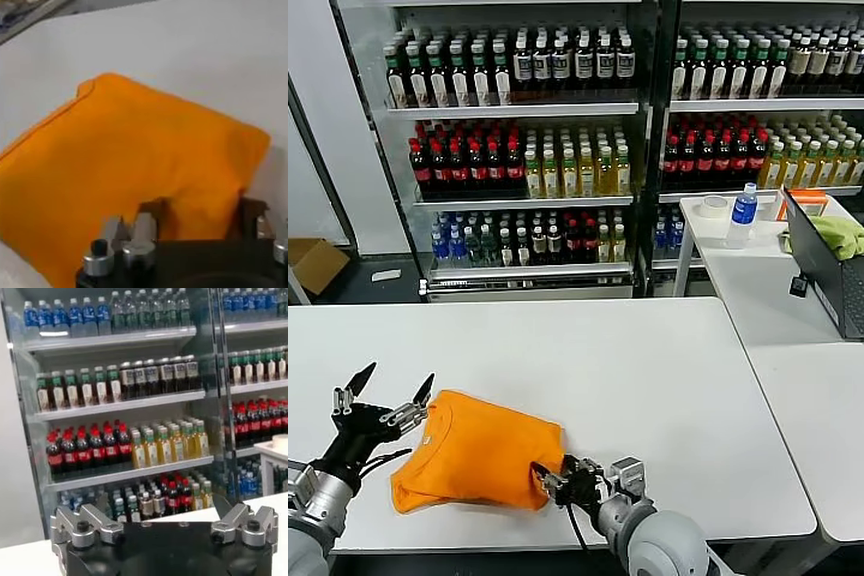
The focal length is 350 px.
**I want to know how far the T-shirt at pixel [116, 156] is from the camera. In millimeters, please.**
299 millimetres

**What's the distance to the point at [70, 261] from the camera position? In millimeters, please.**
251 millimetres

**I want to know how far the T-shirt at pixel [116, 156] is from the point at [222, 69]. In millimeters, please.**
170 millimetres

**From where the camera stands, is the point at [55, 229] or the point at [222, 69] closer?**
The point at [55, 229]

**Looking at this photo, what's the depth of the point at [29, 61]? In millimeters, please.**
710 millimetres

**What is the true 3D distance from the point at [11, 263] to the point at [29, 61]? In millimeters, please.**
501 millimetres

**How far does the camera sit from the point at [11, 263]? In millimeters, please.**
292 millimetres

